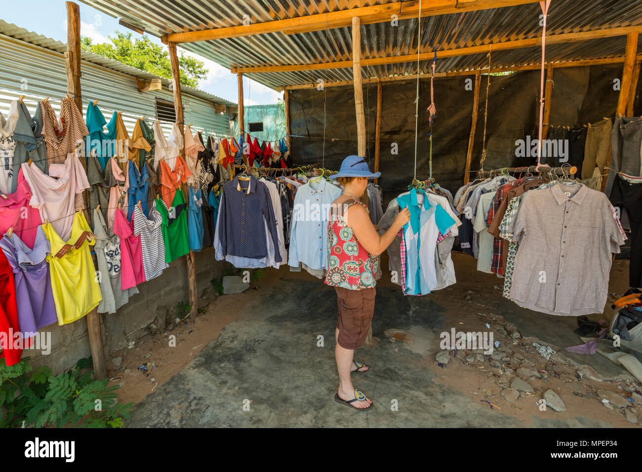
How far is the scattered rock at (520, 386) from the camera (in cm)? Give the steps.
Endpoints: (511, 380), (533, 392)
Physical span ≈ 25.5 cm
Span in pixels = √((533 − 511)² + (392 − 380)²) = 25 px
Focal length ≈ 320 px
Distance = focal length × physical span / span in pixels = 320 × 25.5 / 25 = 326.4 cm
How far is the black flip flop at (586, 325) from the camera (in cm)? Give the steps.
Endpoints: (575, 329), (601, 329)
Physical span ≈ 34.8 cm
Span in pixels = 601 − 575 = 26 px
Distance = focal length × physical span / span in pixels = 320 × 34.8 / 26 = 428.3 cm
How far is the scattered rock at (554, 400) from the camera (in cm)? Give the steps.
Endpoints: (544, 392), (564, 411)
Physical span ≈ 26.3 cm
Span in pixels = √((564 − 544)² + (411 − 392)²) = 28 px
Distance = focal length × physical span / span in pixels = 320 × 26.3 / 28 = 300.6 cm
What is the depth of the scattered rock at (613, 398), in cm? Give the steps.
Endpoints: (598, 389), (627, 406)
Physical span ≈ 33.5 cm
Span in pixels = √((627 − 598)² + (406 − 389)²) = 34 px
Distance = focal length × physical span / span in pixels = 320 × 33.5 / 34 = 315.3 cm
